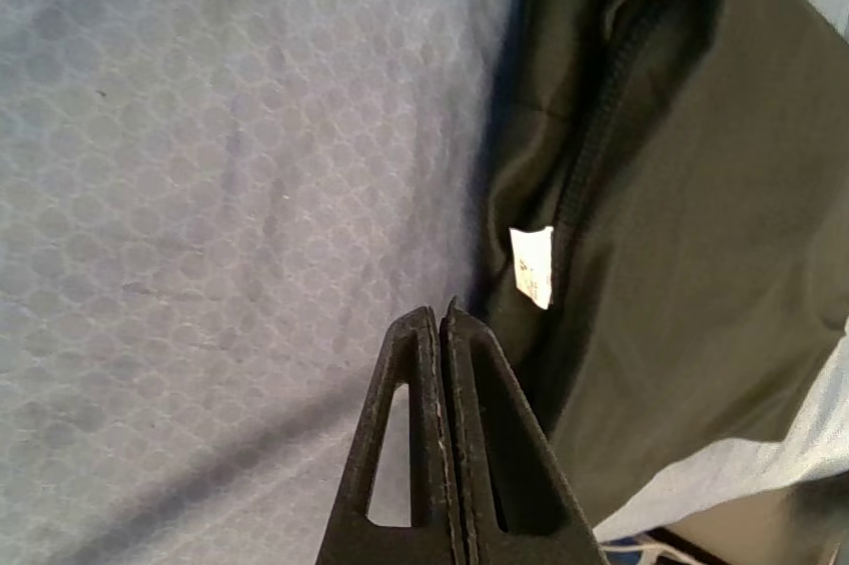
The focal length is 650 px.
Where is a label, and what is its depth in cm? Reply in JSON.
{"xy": [532, 266], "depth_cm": 21.3}
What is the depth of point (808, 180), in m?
0.278
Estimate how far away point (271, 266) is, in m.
0.187
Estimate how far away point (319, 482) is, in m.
0.222
